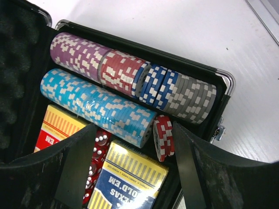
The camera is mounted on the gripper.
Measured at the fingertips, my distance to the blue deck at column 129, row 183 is 2.7 inches.
